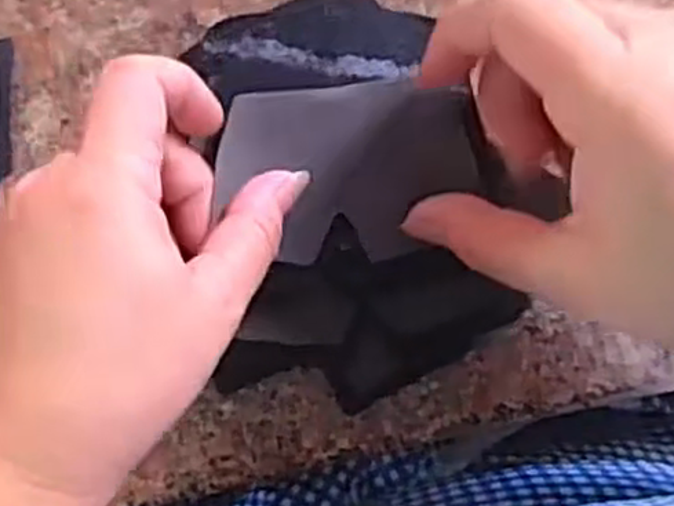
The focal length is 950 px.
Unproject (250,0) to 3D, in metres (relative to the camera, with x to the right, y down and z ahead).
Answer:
(-0.032, -0.086, 0.331)

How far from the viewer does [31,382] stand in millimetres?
243

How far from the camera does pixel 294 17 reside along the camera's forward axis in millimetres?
310

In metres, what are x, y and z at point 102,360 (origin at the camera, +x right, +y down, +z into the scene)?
(-0.062, 0.028, 0.242)

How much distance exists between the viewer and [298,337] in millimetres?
310

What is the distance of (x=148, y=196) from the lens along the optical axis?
0.248 metres

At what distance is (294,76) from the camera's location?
308 millimetres

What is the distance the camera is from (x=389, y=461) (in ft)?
1.257

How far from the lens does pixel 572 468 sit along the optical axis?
34.2 centimetres

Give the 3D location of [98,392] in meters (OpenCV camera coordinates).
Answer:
(-0.063, 0.037, 0.242)

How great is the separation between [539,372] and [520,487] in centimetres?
3.9

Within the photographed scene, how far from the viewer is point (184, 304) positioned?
254mm

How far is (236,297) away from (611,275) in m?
0.098

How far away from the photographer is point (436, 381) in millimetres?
331

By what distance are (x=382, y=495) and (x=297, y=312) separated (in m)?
0.110
